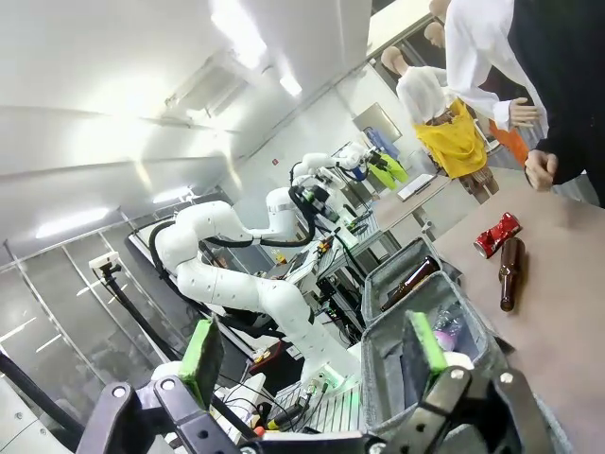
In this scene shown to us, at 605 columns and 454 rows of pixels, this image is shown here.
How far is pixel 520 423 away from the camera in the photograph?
0.220 ft

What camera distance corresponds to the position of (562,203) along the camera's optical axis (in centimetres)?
65.1

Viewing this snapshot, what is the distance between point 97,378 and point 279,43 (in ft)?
12.413

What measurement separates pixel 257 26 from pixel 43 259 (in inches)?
124.41

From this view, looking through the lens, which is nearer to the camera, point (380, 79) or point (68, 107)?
point (68, 107)

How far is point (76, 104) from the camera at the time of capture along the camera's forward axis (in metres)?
2.115

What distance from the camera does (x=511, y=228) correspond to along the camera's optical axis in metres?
0.718

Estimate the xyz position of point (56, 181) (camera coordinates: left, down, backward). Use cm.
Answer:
(233.4, -51.2, -263.6)

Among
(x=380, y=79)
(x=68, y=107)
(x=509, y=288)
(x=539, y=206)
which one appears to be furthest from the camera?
(x=380, y=79)

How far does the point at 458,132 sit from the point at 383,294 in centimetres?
157.8

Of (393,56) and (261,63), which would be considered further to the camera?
(261,63)

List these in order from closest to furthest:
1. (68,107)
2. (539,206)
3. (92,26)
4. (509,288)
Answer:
(509,288)
(539,206)
(92,26)
(68,107)

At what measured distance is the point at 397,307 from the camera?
2.211 ft

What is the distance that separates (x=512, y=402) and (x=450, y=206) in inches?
102.16

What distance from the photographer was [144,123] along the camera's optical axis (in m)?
2.996

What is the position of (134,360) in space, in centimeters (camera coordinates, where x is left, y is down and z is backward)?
(171.4, 127.7, -305.2)

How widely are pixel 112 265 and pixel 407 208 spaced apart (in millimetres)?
2015

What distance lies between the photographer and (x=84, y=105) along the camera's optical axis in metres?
2.200

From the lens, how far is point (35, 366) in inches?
83.05

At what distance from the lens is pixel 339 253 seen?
92.54 inches

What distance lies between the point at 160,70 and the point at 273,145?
10.010 feet

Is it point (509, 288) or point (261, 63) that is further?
point (261, 63)

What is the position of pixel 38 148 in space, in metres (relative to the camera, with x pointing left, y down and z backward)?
(2.145, -0.707, -2.134)
